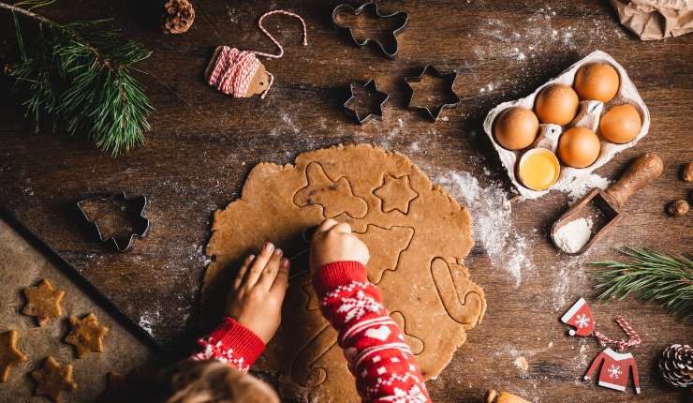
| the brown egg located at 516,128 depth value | 629 mm. |
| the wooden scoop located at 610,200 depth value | 656 mm. |
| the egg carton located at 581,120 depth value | 640 mm. |
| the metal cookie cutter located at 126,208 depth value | 652 mm. |
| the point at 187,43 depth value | 666 mm. |
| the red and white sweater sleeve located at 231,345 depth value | 615 mm. |
